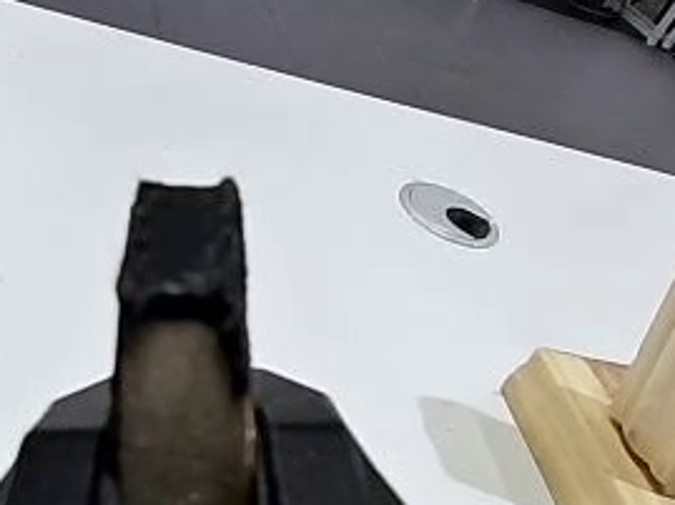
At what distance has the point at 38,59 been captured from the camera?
0.415 meters

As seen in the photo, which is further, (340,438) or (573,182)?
(573,182)

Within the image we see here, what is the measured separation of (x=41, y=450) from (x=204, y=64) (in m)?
0.449

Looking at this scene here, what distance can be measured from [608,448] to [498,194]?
247 mm

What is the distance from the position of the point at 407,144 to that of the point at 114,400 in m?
0.463

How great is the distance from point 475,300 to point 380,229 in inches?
2.43

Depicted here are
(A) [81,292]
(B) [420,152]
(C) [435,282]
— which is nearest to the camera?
(A) [81,292]

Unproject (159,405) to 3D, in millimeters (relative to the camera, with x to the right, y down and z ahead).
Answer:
(-16, 14, 65)

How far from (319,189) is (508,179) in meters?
0.166

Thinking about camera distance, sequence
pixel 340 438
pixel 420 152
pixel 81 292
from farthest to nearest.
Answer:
pixel 420 152
pixel 81 292
pixel 340 438

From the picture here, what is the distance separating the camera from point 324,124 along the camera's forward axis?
49.3 cm

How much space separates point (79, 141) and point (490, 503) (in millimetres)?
247

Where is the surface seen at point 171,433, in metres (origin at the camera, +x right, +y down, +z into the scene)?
(-0.015, 0.016, 0.066)

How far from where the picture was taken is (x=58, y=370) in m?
0.242

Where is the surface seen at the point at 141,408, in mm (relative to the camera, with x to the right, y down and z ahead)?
(-17, 14, 65)

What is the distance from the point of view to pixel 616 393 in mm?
310

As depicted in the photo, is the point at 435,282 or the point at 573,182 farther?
the point at 573,182

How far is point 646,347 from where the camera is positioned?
287 mm

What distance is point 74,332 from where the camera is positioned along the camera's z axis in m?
0.258

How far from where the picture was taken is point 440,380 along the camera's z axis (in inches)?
12.72

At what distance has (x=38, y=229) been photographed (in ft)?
0.979

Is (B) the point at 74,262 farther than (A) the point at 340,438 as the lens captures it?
Yes

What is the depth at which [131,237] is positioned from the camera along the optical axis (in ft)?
0.239
